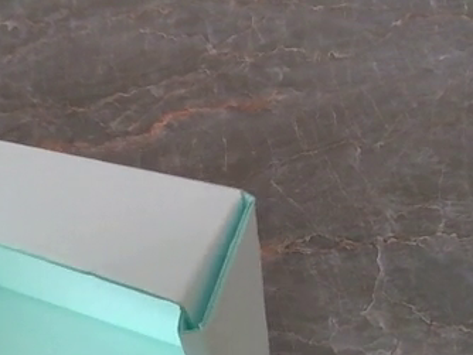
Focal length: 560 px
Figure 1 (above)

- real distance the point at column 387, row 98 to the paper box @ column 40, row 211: 26.2 cm
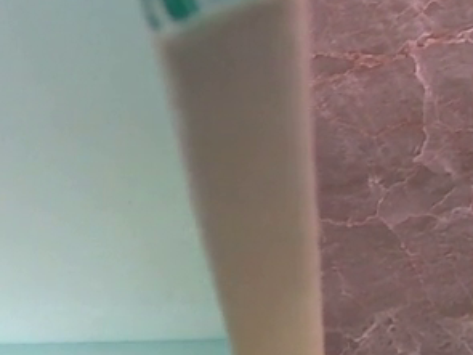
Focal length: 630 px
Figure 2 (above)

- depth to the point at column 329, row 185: 20.2 cm
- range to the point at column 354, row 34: 21.8 cm
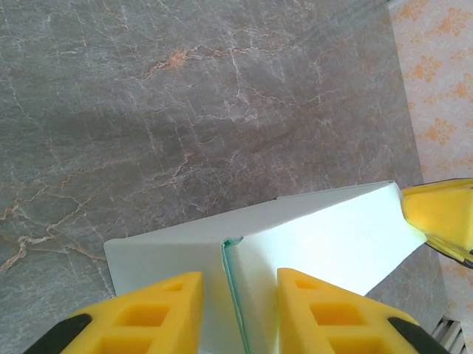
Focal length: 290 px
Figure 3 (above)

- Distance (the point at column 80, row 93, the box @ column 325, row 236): 15.1 cm
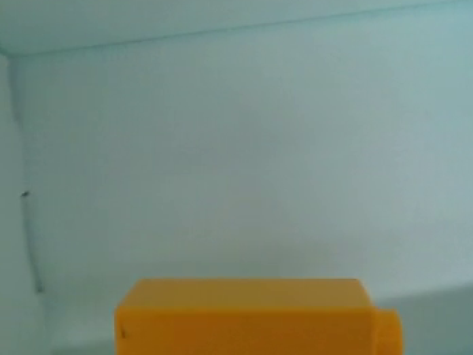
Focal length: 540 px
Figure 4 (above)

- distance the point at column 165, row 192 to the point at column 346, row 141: 5.1 cm
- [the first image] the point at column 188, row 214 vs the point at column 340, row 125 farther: the point at column 340, row 125
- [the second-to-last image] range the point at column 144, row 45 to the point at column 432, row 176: 64.8 cm
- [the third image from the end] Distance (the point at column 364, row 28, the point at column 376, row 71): 1.7 cm
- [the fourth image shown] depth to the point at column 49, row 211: 14.4 cm
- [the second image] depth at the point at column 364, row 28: 21.8 cm
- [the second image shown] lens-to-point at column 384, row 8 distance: 22.0 cm
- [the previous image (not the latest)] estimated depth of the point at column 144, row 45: 19.8 cm
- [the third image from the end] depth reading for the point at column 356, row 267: 19.4 cm
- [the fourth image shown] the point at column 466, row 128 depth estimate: 14.9 cm
